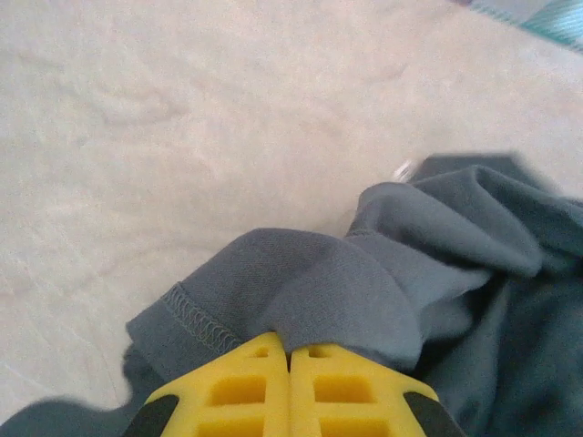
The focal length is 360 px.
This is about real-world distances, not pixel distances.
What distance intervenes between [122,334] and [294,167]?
19.0cm

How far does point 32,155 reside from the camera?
0.257 metres

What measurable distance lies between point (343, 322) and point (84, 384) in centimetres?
22.6

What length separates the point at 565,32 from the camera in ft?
1.612

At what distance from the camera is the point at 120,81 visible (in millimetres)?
289

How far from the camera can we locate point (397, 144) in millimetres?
358

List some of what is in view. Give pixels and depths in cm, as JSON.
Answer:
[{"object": "t-shirt", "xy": [346, 291], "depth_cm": 9.4}]

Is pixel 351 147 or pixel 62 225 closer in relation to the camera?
pixel 62 225

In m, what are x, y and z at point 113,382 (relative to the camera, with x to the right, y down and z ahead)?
(-0.117, 0.111, 0.240)

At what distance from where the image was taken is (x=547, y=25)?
1.585 feet

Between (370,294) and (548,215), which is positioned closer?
(370,294)

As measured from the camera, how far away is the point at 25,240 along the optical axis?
0.801ft

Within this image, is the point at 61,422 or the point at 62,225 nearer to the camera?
the point at 61,422

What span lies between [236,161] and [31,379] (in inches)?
8.22

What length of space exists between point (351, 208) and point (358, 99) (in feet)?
0.374

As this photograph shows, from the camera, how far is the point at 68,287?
0.805 feet

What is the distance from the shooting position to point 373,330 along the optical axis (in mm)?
91

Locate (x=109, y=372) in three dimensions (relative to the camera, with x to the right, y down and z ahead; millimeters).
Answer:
(-120, 104, 241)
